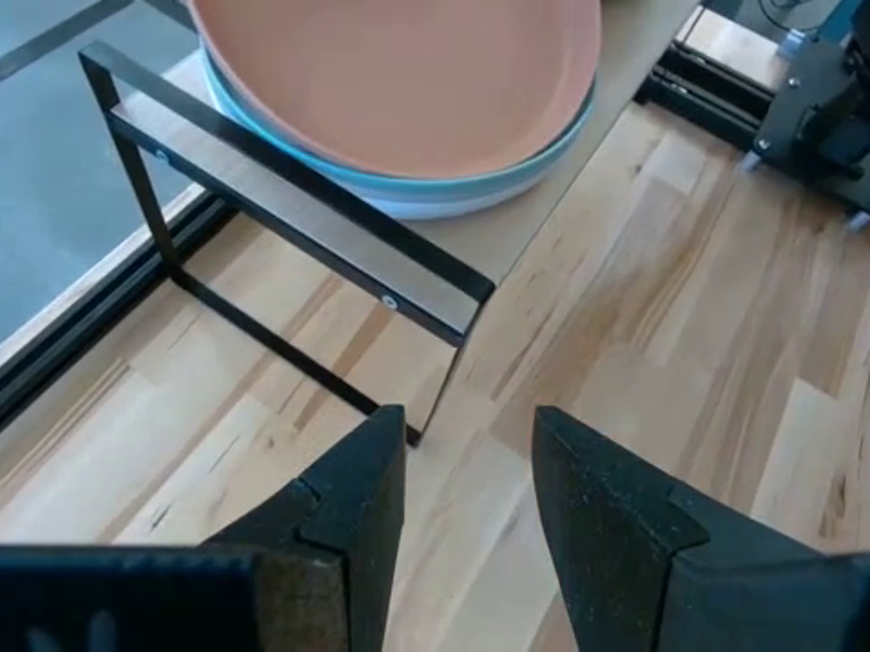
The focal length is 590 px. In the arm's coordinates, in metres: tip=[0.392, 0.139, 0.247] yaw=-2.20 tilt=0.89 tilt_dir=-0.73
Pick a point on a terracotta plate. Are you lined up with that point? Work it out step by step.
Terracotta plate: at (426, 89)
Spot straight below the gripper: (388, 598)
Gap right in the image ≈ -0.001 m
Gap up in the image ≈ 0.186 m
Image right, in the arm's axes = (cos(yaw), sin(yaw)) = (cos(-2.20), sin(-2.20)) = (-0.589, -0.808)
Image up, in the arm's axes = (-sin(yaw), cos(yaw)) = (0.808, -0.589)
Move = gap right × image right + gap up × image up = -0.001 × (-0.589, -0.808) + 0.186 × (0.808, -0.589) = (0.151, -0.109) m
New position = tip + move = (0.392, 0.139) + (0.151, -0.109) = (0.543, 0.030) m
Length of the move = √(0.151² + (-0.109)²) = 0.186 m
Lined up (within 0.02 m)? 0.186 ≥ 0.02, so no
